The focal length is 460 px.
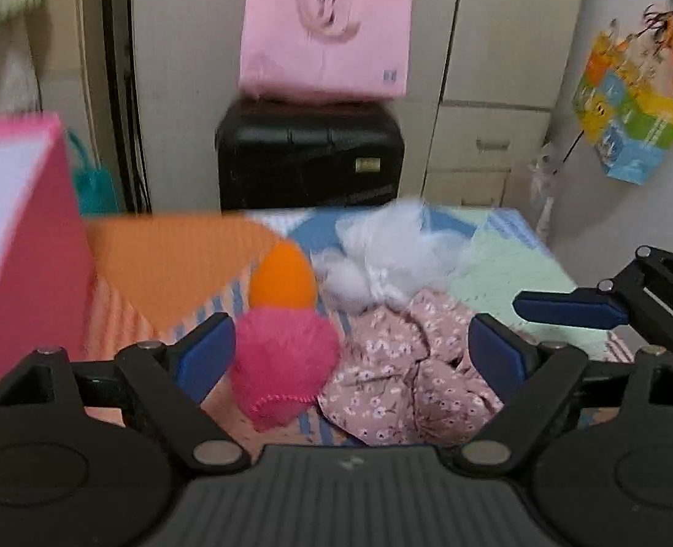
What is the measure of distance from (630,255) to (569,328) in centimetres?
72.8

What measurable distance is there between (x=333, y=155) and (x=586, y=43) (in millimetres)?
720

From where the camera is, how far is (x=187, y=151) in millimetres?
986

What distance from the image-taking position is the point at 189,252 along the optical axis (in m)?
0.311

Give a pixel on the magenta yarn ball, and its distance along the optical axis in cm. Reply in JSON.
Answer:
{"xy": [286, 366], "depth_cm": 20.9}

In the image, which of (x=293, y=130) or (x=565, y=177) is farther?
(x=565, y=177)

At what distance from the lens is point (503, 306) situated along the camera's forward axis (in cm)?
29.9

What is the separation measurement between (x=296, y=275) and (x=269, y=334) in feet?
0.147

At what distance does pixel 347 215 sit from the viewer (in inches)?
14.28

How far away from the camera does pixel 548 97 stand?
1046 mm

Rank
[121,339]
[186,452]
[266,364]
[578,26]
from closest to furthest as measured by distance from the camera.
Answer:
[186,452]
[266,364]
[121,339]
[578,26]

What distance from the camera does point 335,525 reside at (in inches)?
1.90

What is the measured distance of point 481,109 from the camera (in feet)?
3.416

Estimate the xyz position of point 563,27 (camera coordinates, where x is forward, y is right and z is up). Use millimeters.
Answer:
(912, 566, 592)

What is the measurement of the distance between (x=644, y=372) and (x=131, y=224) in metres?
0.336

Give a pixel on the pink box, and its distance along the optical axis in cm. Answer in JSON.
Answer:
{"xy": [19, 252], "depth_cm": 15.3}

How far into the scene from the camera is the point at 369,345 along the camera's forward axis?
0.748 feet

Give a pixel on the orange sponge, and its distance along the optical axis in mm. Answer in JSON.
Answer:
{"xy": [283, 280], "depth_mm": 245}

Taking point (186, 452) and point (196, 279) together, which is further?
point (196, 279)

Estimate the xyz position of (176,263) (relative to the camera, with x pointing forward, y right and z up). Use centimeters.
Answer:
(30.1, -10.9, 0.5)
